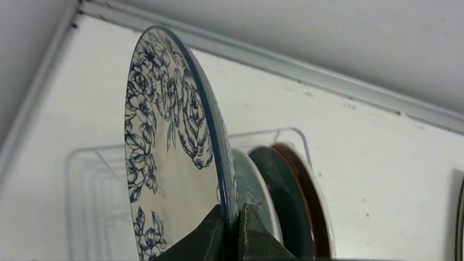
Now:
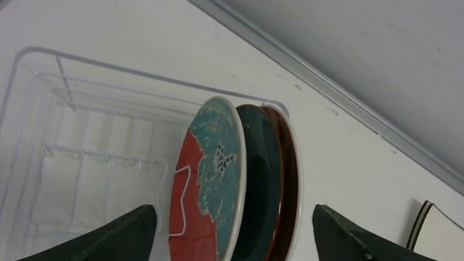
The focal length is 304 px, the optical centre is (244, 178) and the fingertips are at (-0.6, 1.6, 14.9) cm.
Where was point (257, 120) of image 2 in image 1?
[271, 161]
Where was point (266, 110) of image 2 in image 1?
[277, 149]
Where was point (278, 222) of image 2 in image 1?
[314, 248]
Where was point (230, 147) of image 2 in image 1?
[258, 193]
